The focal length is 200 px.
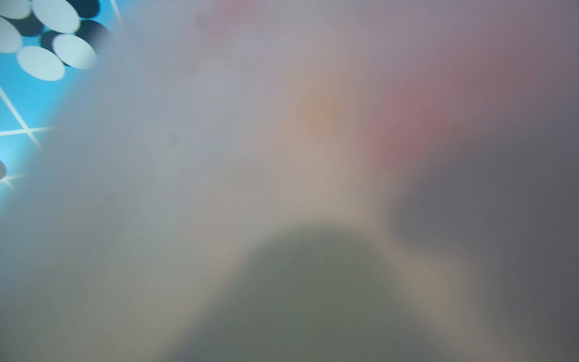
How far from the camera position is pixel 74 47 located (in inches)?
10.12

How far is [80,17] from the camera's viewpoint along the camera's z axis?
0.812ft

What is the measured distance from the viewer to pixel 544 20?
0.089 meters
